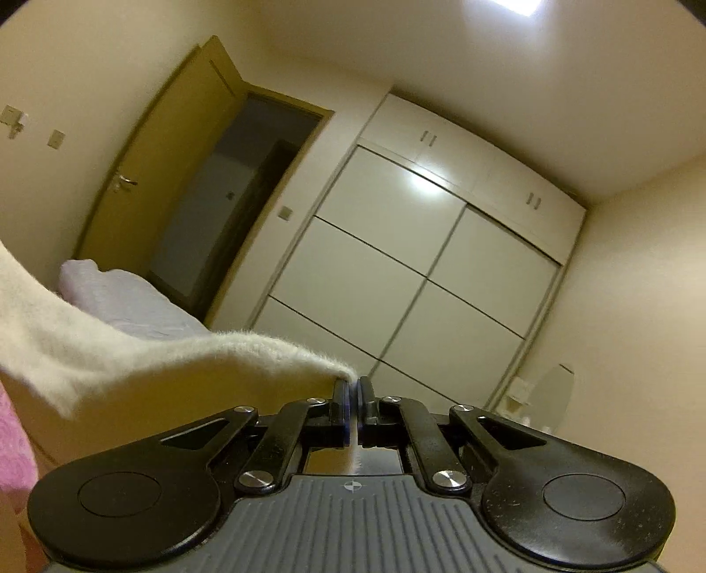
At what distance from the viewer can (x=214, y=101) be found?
1.975 m

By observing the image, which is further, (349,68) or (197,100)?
(349,68)

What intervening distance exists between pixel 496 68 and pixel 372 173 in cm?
125.0

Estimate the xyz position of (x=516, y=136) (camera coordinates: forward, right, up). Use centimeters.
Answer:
(217.0, 131.7, 136.4)

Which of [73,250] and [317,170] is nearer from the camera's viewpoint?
[73,250]

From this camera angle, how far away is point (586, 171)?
1979mm

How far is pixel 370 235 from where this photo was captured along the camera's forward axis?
2329mm

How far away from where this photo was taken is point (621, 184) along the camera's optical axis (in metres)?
1.803

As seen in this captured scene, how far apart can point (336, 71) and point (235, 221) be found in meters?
1.661

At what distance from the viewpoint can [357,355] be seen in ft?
7.342

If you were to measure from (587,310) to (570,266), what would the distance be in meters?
0.589

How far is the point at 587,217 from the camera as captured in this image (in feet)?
7.562

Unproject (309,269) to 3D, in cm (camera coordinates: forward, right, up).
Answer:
(234.0, -32.1, 25.6)

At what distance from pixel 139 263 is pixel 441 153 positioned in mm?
2495

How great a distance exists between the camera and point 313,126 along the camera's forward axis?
259.6cm

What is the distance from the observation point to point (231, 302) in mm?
2371

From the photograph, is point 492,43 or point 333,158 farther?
point 333,158
